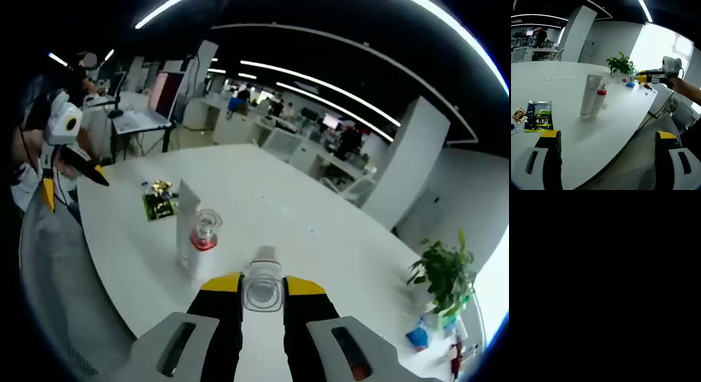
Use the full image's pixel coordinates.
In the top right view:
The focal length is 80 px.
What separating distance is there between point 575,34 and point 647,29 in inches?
94.42

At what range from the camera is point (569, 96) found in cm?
41.6

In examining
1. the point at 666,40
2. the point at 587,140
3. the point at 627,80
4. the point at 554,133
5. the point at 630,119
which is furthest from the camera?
the point at 666,40

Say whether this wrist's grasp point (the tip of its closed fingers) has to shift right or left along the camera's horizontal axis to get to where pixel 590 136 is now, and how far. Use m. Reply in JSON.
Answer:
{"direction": "left", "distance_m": 0.057}

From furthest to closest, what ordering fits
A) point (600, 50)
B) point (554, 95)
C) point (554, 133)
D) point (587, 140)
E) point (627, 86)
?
1. point (600, 50)
2. point (627, 86)
3. point (554, 95)
4. point (587, 140)
5. point (554, 133)

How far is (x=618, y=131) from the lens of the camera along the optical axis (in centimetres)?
32.5

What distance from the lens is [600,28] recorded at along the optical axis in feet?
9.602

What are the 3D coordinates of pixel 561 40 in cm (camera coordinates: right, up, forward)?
(-169.9, 202.6, 234.1)

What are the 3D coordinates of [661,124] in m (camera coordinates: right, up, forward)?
(0.221, -0.118, 0.269)

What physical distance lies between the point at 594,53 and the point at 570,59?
1.102 meters

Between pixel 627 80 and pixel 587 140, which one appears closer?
pixel 587 140

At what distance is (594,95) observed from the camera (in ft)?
0.935

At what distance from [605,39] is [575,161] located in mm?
3663

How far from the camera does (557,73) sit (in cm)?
60.9

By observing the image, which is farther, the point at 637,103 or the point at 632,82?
the point at 632,82

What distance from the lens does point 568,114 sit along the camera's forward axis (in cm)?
31.2

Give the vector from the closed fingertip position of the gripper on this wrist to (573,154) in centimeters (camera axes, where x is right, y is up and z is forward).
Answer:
(-9.7, -12.2, 6.1)

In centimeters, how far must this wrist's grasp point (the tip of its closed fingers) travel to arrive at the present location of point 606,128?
21.8

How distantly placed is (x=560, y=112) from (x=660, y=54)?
2.646 m

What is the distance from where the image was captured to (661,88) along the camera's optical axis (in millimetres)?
1972

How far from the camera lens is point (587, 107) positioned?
11.61 inches

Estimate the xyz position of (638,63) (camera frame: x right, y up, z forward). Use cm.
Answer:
(99.9, 98.3, 234.5)

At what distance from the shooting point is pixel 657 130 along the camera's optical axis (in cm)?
26.5

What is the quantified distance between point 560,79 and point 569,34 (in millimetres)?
2593

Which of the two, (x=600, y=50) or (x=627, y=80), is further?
(x=600, y=50)

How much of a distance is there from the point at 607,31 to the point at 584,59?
1.684m

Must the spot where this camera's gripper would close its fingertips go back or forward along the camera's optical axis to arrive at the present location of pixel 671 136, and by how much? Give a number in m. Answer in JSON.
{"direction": "back", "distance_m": 0.052}
